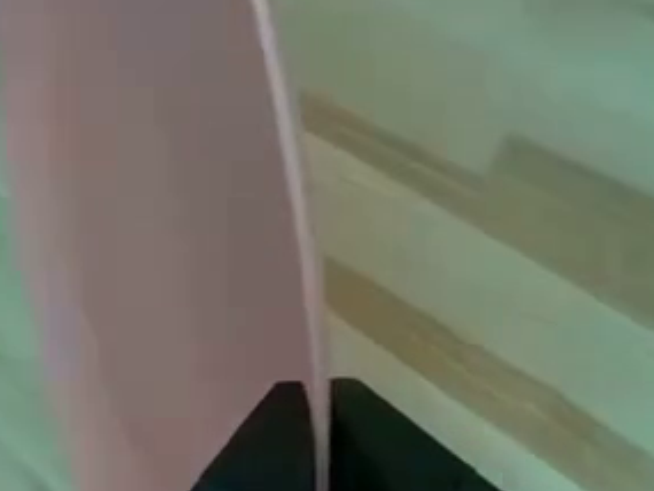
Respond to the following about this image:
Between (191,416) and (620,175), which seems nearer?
(191,416)

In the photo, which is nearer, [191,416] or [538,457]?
[191,416]

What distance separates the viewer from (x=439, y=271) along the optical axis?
0.696ft

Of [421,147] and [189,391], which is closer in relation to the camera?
[189,391]

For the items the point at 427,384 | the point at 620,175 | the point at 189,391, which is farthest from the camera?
the point at 427,384

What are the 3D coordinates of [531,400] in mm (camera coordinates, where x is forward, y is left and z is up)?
(200, -53, -41)

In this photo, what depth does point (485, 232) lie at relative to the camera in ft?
0.678

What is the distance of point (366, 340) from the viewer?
0.222 metres

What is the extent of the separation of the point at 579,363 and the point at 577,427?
0.054 ft

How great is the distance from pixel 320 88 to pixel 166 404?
0.395ft

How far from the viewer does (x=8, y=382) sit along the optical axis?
30.0 centimetres

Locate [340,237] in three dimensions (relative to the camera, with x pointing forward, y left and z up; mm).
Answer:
(227, -4, 2)

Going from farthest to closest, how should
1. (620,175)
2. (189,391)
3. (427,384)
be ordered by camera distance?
(427,384)
(620,175)
(189,391)

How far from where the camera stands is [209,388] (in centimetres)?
13.5

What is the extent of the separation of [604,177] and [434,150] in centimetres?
4.5

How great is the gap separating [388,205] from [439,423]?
0.209 feet

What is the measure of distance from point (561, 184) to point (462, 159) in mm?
27

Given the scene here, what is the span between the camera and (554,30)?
0.199m

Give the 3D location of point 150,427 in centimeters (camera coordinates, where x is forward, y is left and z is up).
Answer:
(15.4, 3.8, -3.9)

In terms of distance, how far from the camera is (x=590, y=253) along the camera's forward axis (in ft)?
0.636

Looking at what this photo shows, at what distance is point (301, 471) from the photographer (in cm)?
7.3

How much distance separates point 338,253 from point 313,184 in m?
0.023

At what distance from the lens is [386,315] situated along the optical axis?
219mm
